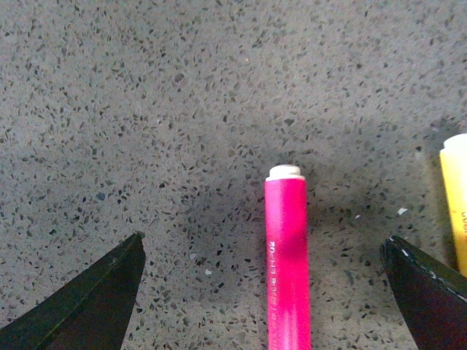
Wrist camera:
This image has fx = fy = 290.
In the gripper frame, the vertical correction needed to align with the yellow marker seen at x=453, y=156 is 2.4 centimetres up.
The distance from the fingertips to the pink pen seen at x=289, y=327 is 3.2 centimetres.
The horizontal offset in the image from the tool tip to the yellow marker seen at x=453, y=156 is 7.2 centimetres to the right.
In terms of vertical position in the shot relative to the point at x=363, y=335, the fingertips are further up.
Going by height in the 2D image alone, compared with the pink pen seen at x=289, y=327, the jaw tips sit higher.
